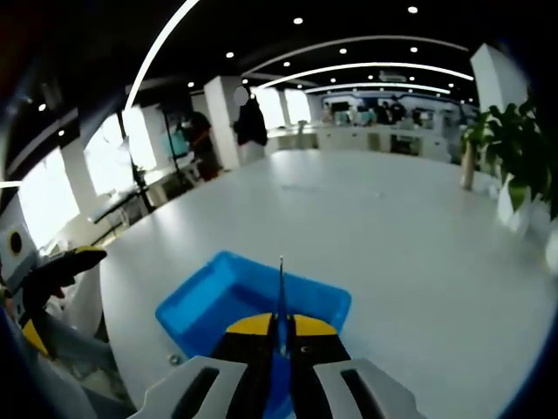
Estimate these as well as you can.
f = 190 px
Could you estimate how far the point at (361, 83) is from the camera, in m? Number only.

3.72

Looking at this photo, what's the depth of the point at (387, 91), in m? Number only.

3.40

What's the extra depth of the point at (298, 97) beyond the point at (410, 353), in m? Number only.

4.75

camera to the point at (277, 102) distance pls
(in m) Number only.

4.53

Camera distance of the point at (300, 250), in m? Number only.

0.29

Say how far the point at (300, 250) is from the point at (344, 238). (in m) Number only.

0.08

